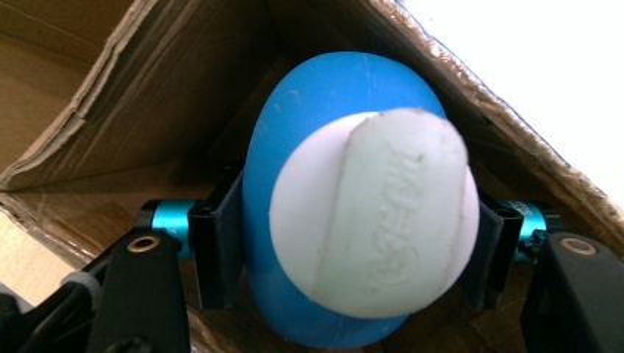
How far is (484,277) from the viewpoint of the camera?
81mm

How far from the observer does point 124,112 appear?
9.6 cm

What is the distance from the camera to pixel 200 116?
0.169 m

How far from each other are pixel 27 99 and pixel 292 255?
12.6cm

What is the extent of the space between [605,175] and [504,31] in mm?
133

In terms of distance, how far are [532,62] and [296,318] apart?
250 millimetres

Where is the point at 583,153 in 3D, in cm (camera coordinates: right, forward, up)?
(20.2, 23.6, 1.7)

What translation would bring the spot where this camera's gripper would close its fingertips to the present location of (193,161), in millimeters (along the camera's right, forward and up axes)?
(-84, 87, 17)

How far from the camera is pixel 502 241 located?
0.255ft

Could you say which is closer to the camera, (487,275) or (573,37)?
(487,275)

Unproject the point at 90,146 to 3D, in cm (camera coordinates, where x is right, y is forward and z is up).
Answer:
(-6.5, 9.3, 0.9)

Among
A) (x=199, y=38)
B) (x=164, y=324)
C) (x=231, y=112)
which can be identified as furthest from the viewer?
(x=231, y=112)

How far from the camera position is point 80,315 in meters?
0.062

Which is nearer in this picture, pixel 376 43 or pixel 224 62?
pixel 376 43

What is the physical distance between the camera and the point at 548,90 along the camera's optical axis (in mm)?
232

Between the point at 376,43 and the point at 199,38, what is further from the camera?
the point at 199,38

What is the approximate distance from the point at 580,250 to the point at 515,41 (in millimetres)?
218

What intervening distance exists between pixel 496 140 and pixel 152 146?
12.9cm

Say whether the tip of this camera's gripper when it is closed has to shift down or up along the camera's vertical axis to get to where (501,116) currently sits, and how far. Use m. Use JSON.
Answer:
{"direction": "up", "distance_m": 0.022}

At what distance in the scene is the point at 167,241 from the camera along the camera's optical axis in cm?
6.9

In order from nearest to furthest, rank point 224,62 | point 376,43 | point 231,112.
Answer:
1. point 376,43
2. point 224,62
3. point 231,112

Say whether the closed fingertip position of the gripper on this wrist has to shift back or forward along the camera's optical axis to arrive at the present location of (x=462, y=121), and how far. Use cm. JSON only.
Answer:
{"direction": "back", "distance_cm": 3.6}

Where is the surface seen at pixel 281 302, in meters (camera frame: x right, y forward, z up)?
(-0.008, 0.084, -0.033)

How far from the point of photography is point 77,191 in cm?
9.7

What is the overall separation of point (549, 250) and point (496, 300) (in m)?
0.023

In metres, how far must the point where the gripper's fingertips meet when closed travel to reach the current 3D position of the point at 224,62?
0.082

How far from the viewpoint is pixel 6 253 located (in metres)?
0.255
